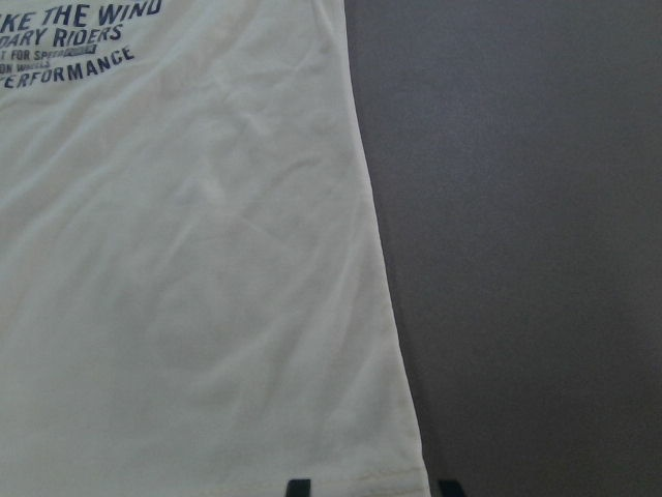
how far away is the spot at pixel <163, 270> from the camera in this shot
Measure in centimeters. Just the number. 20.7
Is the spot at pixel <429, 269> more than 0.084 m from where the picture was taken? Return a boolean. True
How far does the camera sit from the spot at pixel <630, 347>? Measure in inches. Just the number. 7.3
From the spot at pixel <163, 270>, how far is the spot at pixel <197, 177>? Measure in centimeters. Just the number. 4.9
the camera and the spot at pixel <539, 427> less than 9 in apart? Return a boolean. True
